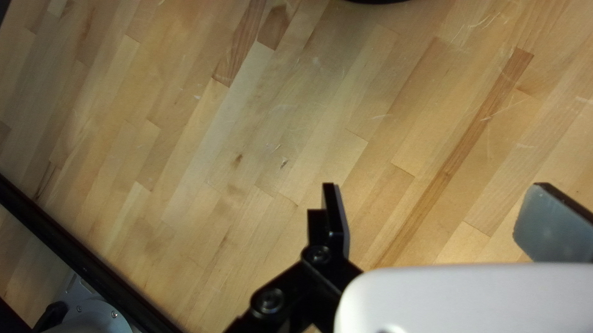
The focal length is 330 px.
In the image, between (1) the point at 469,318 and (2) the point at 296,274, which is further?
(2) the point at 296,274

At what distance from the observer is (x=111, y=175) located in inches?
16.69

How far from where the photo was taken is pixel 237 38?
371 mm

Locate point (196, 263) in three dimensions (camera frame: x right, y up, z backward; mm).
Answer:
(-118, -108, -387)

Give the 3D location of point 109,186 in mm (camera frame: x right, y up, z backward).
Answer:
(-245, -16, -425)

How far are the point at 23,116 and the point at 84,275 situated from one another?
255 millimetres

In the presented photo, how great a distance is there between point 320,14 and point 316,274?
1.053 feet

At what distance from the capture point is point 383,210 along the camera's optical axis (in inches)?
12.81

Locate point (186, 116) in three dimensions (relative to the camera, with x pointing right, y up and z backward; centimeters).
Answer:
(-13.1, 7.1, -39.1)

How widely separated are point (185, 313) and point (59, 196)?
0.249 m

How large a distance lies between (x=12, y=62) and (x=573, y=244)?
0.658m

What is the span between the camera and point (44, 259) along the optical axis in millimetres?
456

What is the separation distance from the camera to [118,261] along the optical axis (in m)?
0.421

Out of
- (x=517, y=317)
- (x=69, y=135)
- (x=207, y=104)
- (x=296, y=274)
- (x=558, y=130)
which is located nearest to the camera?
(x=517, y=317)

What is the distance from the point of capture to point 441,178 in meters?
0.310

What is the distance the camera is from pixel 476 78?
0.302 m

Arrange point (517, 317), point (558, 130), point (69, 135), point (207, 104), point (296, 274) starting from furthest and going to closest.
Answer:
point (69, 135)
point (207, 104)
point (558, 130)
point (296, 274)
point (517, 317)

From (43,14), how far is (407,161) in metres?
0.535

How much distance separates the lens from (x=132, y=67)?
41.4 cm

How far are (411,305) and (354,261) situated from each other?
274 mm

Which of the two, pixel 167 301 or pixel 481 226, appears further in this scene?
pixel 167 301

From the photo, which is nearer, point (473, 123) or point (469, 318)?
point (469, 318)

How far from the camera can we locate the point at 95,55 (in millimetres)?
431
